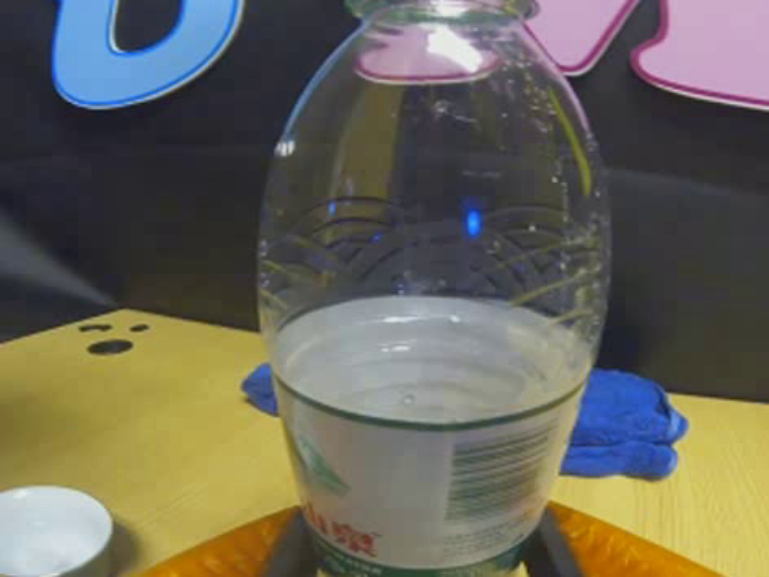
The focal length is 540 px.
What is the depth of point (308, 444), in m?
0.106
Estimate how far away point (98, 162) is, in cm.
59.0
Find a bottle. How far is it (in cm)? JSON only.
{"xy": [435, 245], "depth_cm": 8.1}
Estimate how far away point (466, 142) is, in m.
0.077
